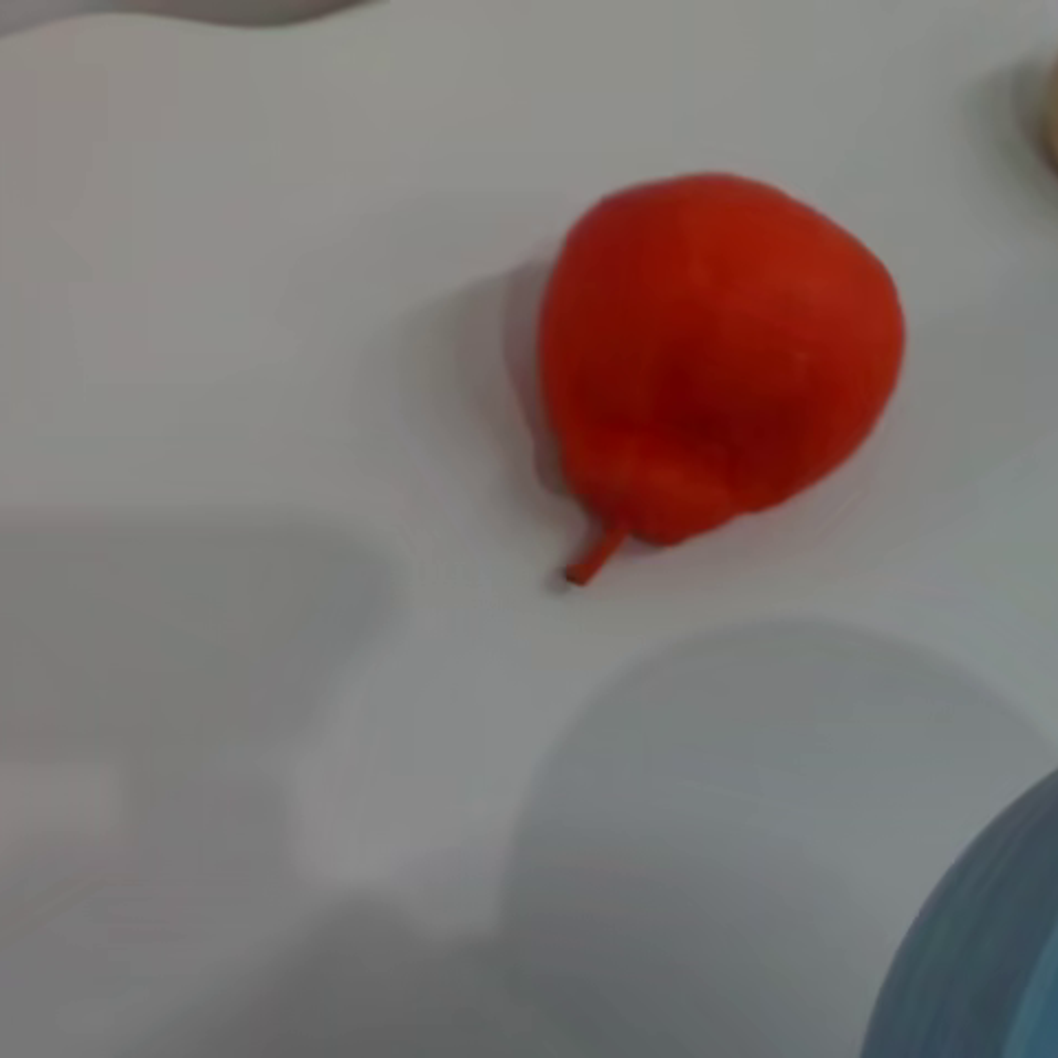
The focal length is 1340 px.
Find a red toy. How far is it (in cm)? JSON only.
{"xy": [724, 329], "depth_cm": 28.5}
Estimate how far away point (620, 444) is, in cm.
30.4
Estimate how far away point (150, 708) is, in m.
0.287
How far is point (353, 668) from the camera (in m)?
0.298
